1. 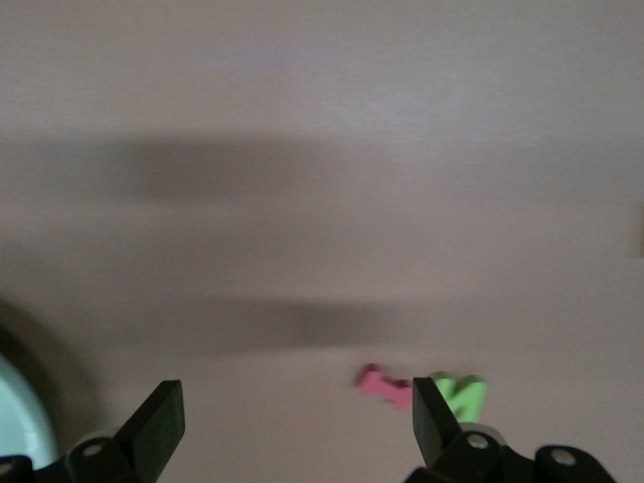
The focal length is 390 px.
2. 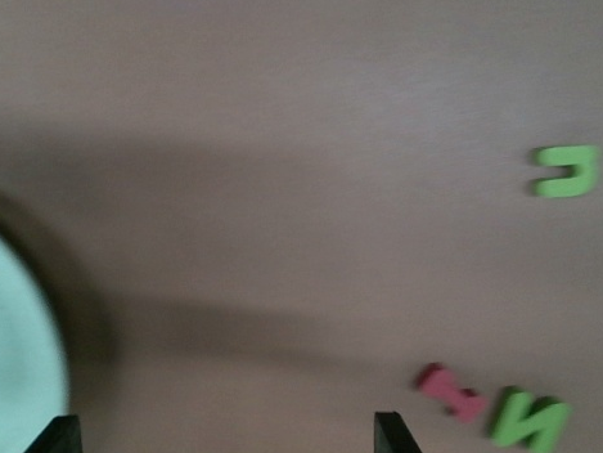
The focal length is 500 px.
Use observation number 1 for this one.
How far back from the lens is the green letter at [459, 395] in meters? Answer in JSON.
{"value_m": 0.233}

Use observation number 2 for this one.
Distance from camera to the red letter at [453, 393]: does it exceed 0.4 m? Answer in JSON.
{"value": false}

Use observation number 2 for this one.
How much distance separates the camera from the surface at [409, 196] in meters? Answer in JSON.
{"value_m": 0.242}

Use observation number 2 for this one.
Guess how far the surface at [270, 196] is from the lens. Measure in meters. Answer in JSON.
{"value_m": 0.237}

